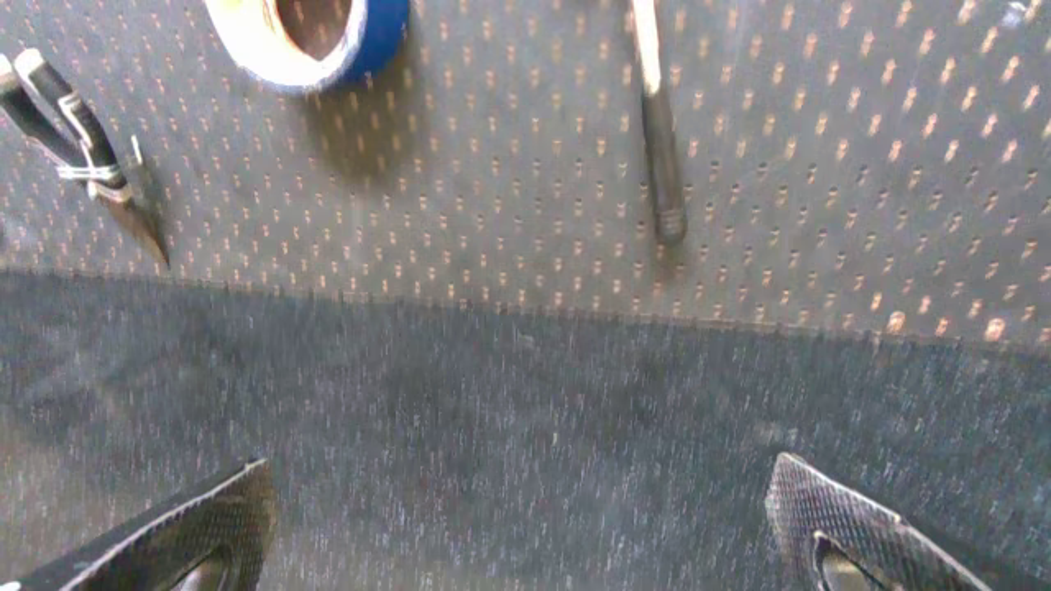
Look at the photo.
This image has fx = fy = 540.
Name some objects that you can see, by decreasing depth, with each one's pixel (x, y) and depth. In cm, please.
black handled pliers: [91, 161], 36.0 cm
black handled screwdriver: [665, 189], 31.1 cm
blue tape roll: [252, 32], 29.5 cm

